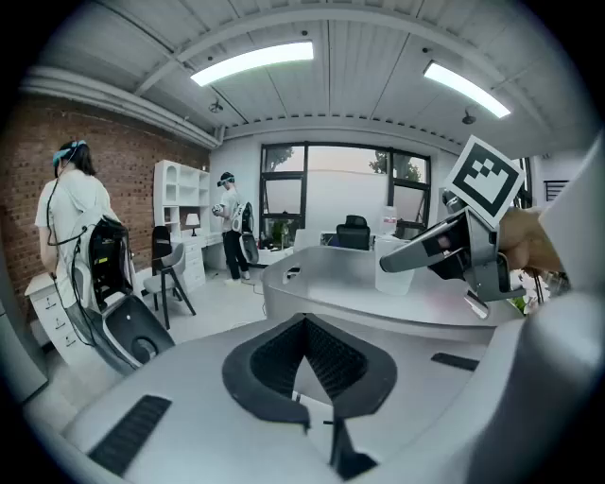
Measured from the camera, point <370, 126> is 193 centimeters away.
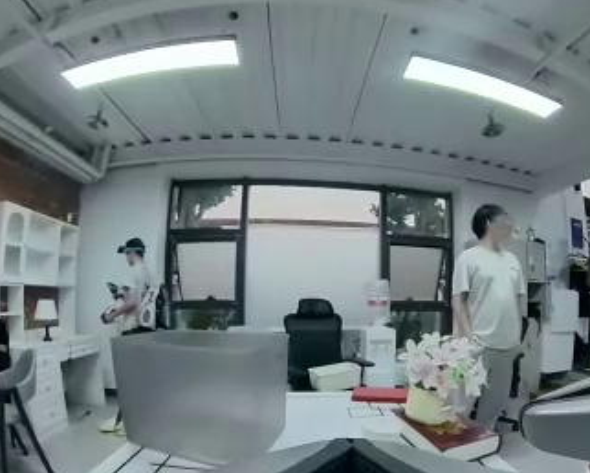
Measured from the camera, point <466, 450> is 35 centimeters away.
